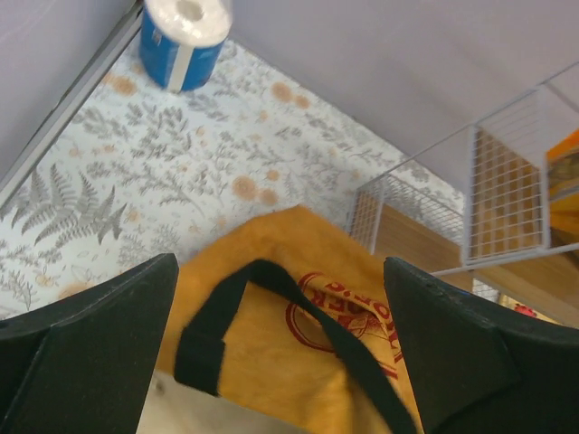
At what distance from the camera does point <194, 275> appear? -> Somewhere near 39.7 cm.
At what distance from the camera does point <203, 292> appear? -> Somewhere near 39.2 cm.
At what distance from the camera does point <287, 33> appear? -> Somewhere near 57.9 cm.
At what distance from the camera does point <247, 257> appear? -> Somewhere near 43.3 cm.
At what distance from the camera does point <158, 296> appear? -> Somewhere near 13.0 cm.
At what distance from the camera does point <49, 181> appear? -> Somewhere near 42.6 cm.
